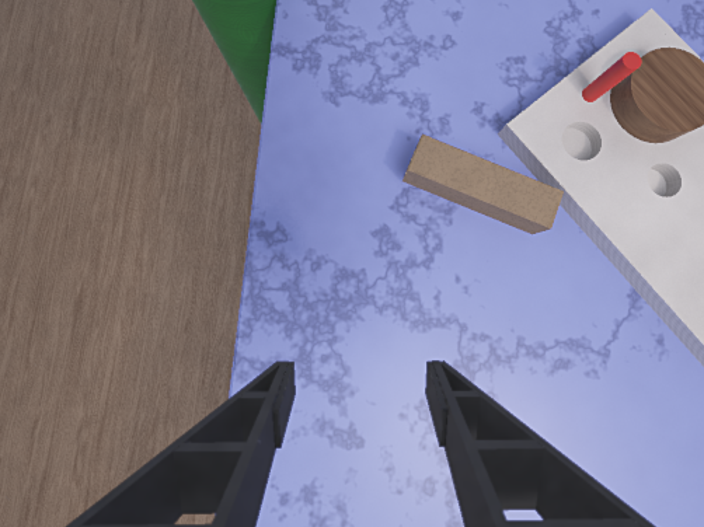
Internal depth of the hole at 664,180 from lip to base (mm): 11
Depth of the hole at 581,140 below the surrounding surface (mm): 9
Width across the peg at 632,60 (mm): 10
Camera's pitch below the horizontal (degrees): 86
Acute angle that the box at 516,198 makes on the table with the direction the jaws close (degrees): 22
